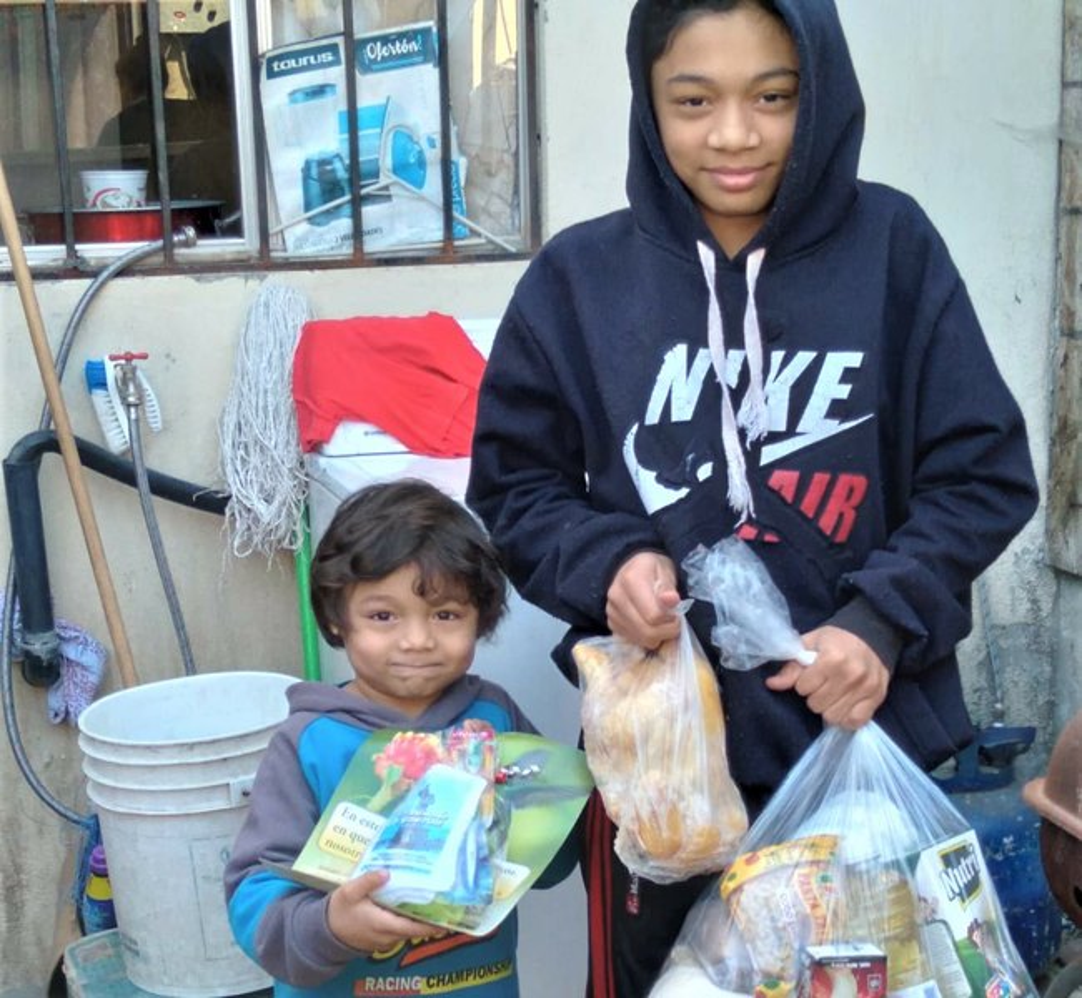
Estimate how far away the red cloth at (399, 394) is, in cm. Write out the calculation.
Edges: (291, 383), (480, 382)
True size ≈ 37.2 cm
Apparent size = √((480 - 291)² + (383 - 382)²) = 189 px
Focal length ≈ 1650 px
Distance = focal length × true size / apparent size = 1650 × 37.2 / 189 = 324.8 cm
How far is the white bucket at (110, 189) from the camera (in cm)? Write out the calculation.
Edges: (81, 189), (146, 189)
True size ≈ 14.3 cm
Apparent size = 146 - 81 = 65 px
Distance = focal length × true size / apparent size = 1650 × 14.3 / 65 = 363.0 cm
